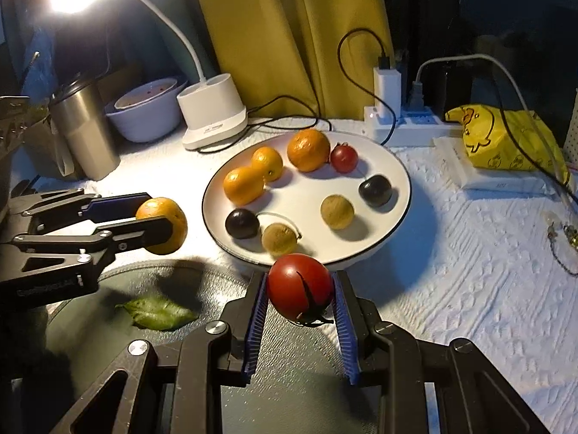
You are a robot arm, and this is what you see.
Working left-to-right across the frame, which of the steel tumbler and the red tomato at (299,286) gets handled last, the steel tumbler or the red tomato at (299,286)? The red tomato.
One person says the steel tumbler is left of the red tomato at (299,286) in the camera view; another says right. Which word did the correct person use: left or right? Left.
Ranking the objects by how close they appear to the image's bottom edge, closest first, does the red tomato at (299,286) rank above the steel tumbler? Yes.
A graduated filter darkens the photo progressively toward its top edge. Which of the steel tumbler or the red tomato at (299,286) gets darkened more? The steel tumbler.
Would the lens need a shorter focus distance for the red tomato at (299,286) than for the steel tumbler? Yes.
